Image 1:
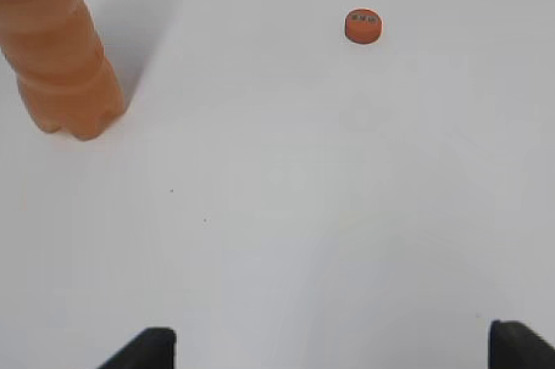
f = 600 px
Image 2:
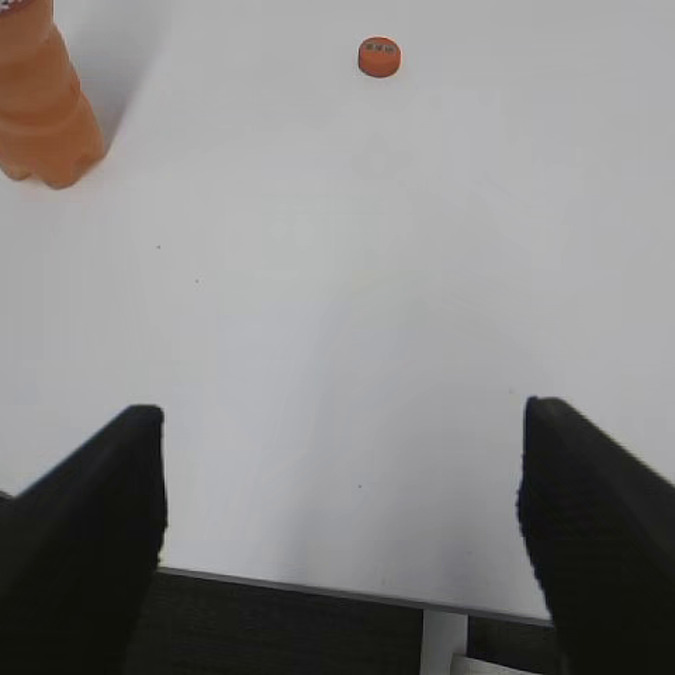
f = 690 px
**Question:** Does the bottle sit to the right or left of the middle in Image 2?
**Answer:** left

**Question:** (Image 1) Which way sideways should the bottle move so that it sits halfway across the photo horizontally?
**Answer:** right

